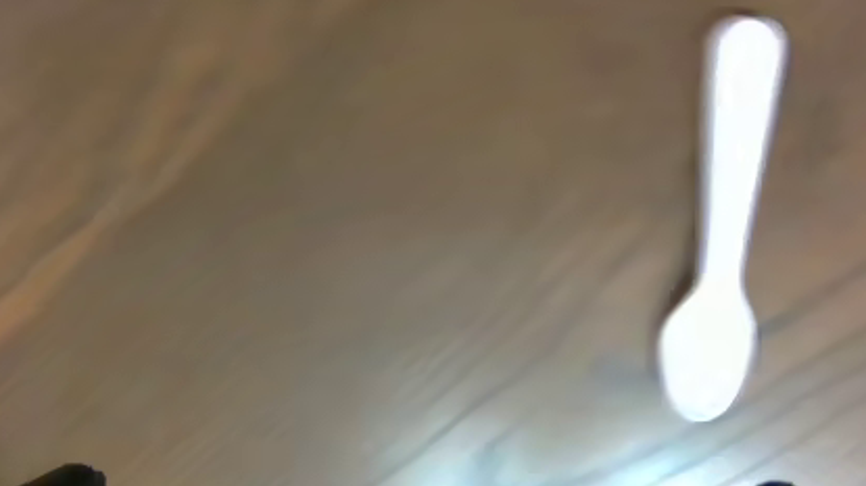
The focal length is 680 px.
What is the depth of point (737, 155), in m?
0.267
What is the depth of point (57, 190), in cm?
30.0
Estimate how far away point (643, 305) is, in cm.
28.4
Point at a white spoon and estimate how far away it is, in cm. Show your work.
Pixel: (708, 334)
Edge pixels: (694, 420), (760, 19)
Span in the image = sqrt((760 - 694)**2 + (420 - 19)**2) = 406 px
Actual span ~ 16.3 cm
Distance from the camera = focal length * actual span / span in the image = 680 * 16.3 / 406 = 27.3 cm
